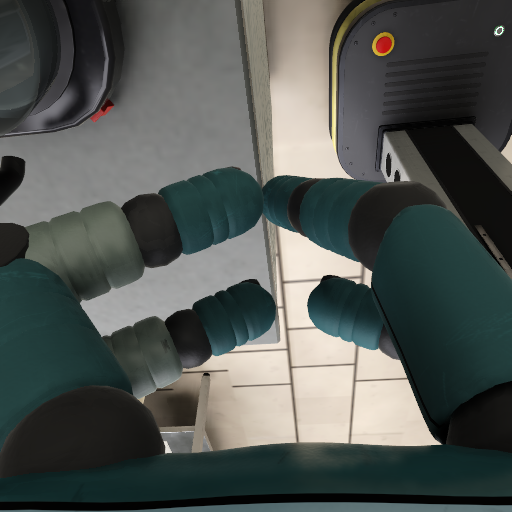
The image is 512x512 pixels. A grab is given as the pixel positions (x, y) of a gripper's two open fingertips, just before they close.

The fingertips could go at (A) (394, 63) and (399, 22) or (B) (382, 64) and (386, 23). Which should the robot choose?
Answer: B

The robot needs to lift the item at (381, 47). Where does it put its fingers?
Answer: [[379, 58], [387, 30]]

